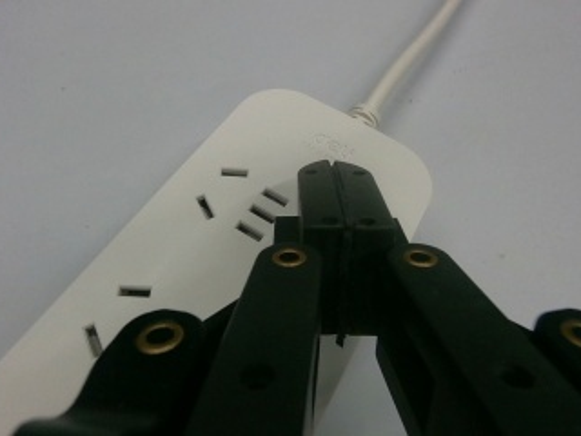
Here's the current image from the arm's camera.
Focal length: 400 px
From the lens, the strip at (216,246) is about 10.5 cm away.
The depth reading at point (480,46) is 19.9 cm.
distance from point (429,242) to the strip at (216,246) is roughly 8.1 cm
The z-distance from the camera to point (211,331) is 6.8 cm.
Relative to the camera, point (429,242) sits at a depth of 14.4 cm.
